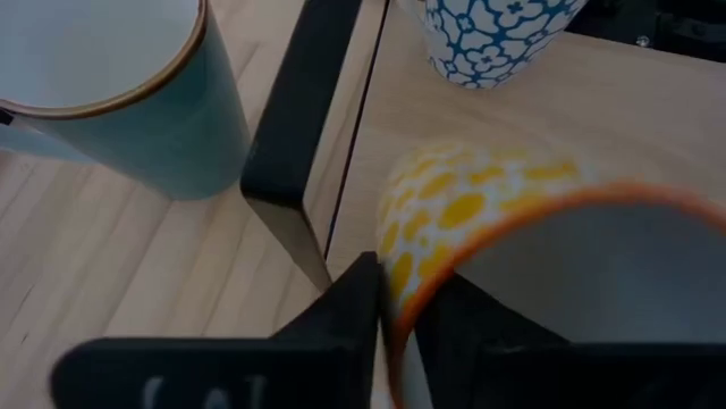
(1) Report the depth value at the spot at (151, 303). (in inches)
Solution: roughly 8.7 inches
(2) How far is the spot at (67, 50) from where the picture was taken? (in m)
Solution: roughly 0.142 metres
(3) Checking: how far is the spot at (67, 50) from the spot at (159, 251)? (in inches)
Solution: roughly 5.0 inches
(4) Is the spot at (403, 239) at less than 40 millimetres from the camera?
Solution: no
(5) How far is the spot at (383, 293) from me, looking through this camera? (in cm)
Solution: roughly 9.1 centimetres
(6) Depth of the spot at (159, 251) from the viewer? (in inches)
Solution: roughly 9.1 inches
